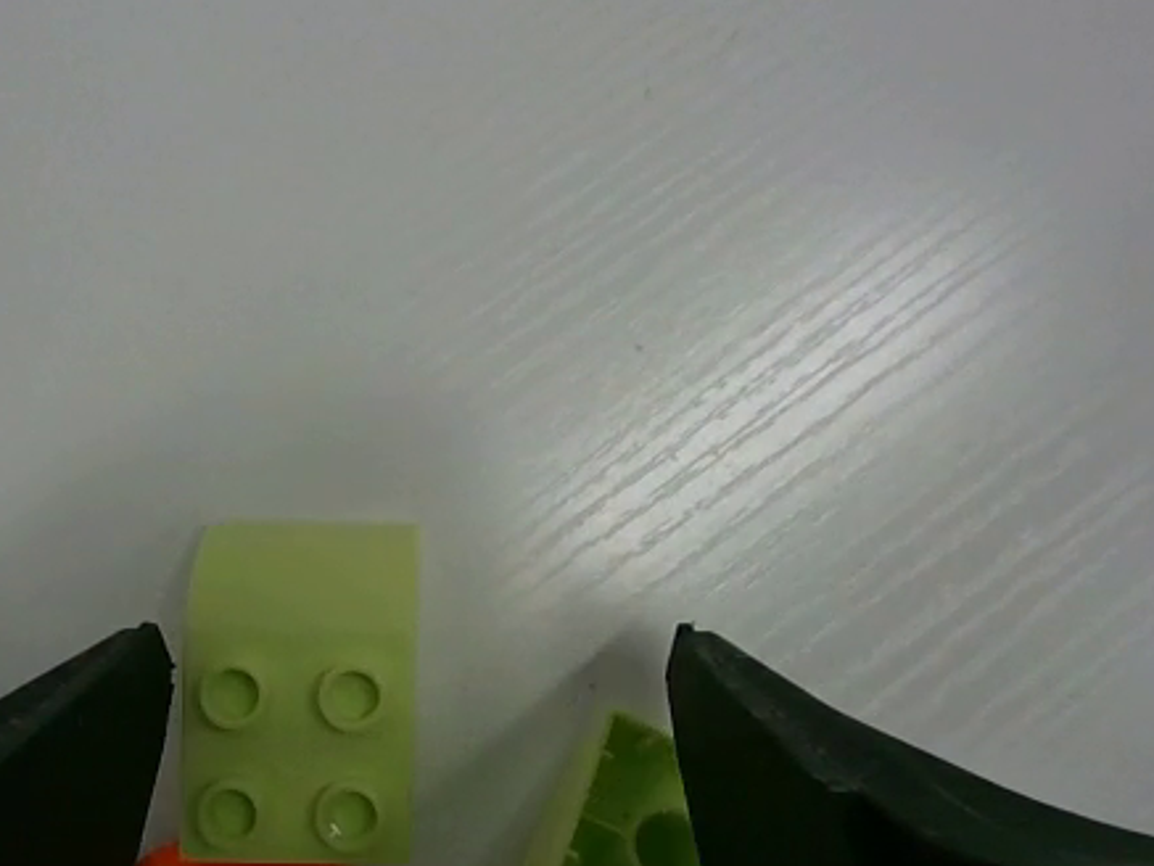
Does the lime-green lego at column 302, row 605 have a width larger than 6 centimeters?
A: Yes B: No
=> B
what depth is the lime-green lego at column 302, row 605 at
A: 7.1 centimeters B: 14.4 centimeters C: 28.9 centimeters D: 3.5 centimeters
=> B
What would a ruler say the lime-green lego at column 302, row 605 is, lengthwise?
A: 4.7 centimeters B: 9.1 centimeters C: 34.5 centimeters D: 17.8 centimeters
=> A
